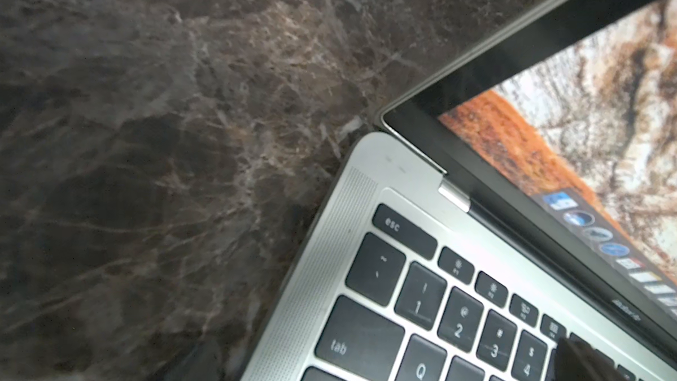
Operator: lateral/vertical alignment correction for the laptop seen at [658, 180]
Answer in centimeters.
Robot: 8cm right, then 3cm up
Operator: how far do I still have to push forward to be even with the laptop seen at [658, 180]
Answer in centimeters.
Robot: Approx. 3cm
